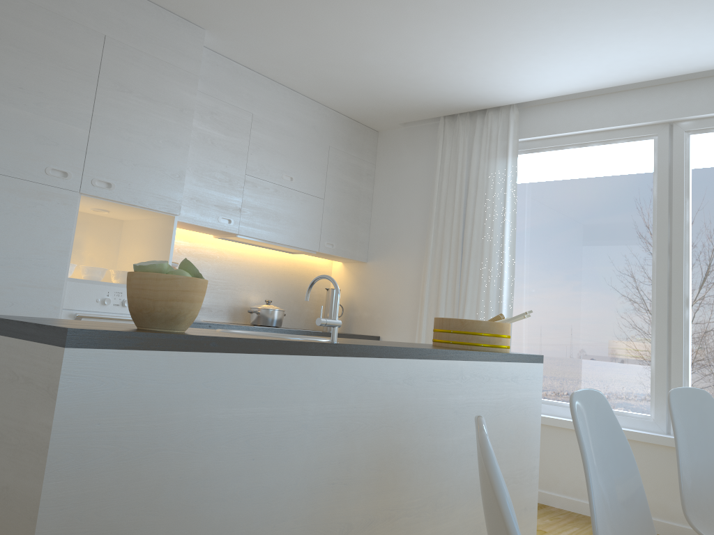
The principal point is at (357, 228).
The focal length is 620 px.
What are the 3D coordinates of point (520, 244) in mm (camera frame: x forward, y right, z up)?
(4458, 1181, -113)

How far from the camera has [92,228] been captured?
3.76 meters

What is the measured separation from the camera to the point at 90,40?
3187 mm

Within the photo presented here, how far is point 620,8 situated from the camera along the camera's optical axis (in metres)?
3.11

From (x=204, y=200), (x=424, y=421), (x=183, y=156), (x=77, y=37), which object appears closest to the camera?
(x=424, y=421)

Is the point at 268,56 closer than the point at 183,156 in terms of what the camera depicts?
No

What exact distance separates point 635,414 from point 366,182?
8.75 ft

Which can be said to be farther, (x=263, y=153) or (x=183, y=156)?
(x=263, y=153)

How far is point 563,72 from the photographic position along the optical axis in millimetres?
3899

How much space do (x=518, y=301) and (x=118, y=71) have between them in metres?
2.99

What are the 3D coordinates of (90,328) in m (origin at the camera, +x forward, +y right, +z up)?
(1.33, -0.57, -0.22)

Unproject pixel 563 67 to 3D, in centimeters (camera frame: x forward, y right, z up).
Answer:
(383, 128, 100)

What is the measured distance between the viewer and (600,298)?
13.2 ft

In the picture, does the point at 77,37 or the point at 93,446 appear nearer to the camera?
the point at 93,446

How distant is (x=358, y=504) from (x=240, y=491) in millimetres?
503

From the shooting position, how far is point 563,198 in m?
4.32

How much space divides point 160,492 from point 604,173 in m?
3.61

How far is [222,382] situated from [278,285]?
134 inches

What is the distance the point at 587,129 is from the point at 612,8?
3.96 ft

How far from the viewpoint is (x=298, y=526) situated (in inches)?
68.1

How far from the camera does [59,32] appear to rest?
306 cm

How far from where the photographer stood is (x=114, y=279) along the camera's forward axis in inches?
141

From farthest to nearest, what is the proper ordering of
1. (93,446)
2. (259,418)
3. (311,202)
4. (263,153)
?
(311,202) > (263,153) > (259,418) > (93,446)
